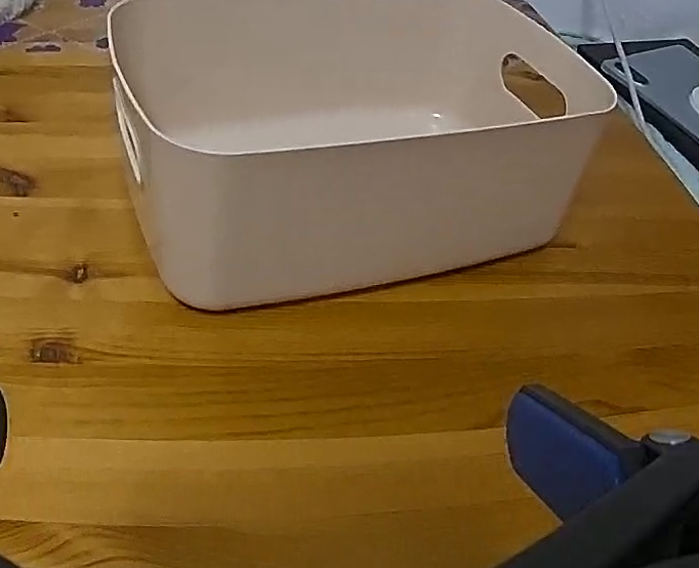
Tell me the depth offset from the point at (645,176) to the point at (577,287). -12.4 cm.
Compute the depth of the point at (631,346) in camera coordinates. 45.9 cm.
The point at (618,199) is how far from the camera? 58.2 cm.
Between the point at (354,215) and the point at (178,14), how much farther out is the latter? 8.7 cm.
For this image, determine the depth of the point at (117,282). 43.3 cm.
